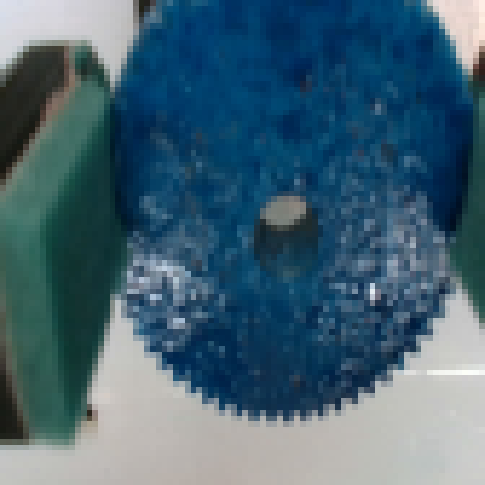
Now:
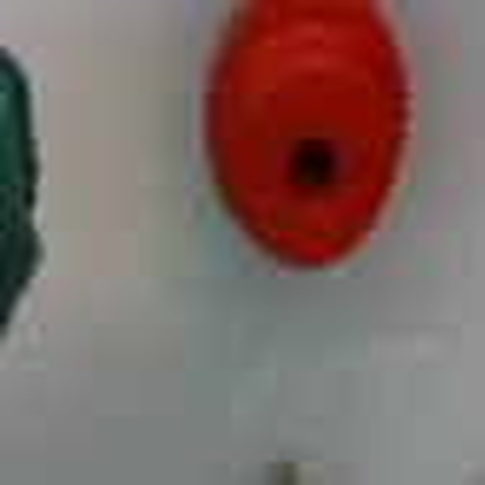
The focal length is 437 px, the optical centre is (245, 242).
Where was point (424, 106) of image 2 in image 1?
out of view
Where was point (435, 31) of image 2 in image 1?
out of view
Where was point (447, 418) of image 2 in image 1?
out of view
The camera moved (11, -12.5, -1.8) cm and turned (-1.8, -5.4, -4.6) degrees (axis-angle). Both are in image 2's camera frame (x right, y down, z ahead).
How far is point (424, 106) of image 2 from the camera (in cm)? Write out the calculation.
Match in image 1: out of view, so can't triangulate
Estimated depth ≈ 26.5 cm
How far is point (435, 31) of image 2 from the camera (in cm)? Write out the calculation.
Match in image 1: out of view, so can't triangulate
Estimated depth ≈ 24.6 cm
